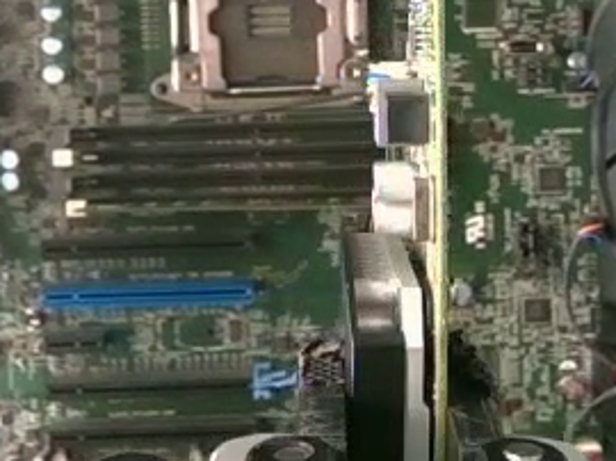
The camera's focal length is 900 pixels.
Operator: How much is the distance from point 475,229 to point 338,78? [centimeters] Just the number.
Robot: 9.0
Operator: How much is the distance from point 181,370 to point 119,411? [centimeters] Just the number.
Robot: 3.3
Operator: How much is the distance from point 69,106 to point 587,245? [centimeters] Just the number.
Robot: 23.5
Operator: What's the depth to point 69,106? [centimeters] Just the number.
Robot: 39.0
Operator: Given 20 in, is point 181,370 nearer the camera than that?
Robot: yes
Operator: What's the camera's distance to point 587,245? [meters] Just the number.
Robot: 0.396
